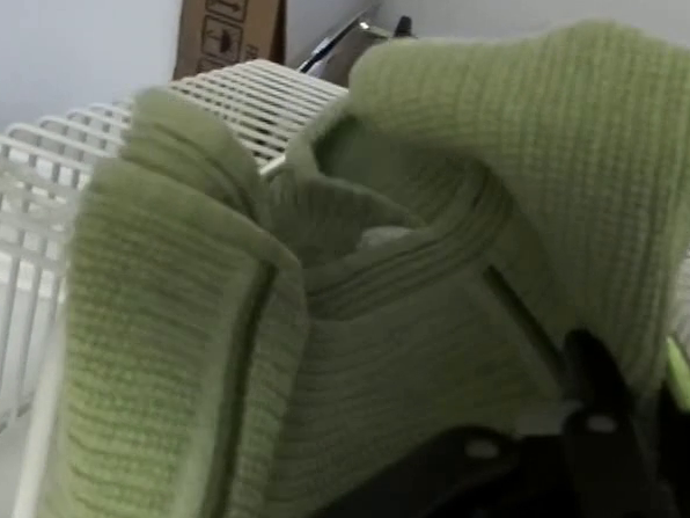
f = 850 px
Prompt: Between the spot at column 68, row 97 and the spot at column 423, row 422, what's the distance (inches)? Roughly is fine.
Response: Straight line: 42 inches.

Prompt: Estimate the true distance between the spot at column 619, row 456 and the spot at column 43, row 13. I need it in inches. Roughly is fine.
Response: Around 43 inches, point to point.

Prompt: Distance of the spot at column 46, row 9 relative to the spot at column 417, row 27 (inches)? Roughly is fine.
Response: Roughly 27 inches.

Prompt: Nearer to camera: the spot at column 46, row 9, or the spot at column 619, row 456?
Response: The spot at column 619, row 456 is nearer.

